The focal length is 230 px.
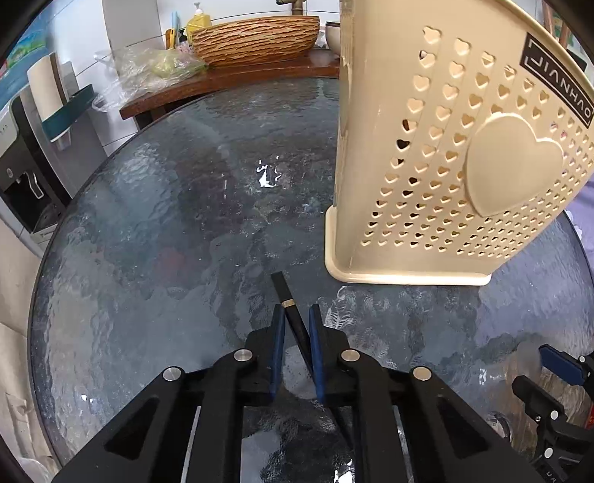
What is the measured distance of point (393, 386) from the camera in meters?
0.06

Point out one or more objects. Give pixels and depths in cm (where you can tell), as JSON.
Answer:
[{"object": "glass table", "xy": [146, 242]}, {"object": "black chopstick", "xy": [285, 295], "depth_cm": 13.7}, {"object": "woven basin", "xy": [257, 38]}, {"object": "cream perforated utensil holder", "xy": [450, 155], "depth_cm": 5.9}]

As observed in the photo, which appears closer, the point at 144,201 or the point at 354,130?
the point at 354,130

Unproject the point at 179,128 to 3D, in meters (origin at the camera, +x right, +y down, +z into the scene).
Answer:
(-0.168, -0.164, 0.277)

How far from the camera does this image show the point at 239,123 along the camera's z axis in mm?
267

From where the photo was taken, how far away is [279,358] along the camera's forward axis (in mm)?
78

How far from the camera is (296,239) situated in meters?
0.16

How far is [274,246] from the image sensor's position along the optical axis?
0.16 metres

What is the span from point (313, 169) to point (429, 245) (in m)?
0.13

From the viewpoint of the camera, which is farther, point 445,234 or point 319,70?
point 319,70

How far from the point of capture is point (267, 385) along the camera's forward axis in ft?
0.20

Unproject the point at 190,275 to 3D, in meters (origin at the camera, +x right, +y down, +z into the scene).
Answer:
(-0.072, 0.023, 0.145)

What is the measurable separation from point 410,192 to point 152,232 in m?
0.19

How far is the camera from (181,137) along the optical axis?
10.15 inches

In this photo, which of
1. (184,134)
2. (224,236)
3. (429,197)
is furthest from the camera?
(184,134)

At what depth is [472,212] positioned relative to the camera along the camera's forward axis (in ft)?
0.26

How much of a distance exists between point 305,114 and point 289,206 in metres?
0.17

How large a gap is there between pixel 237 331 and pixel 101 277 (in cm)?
13.3
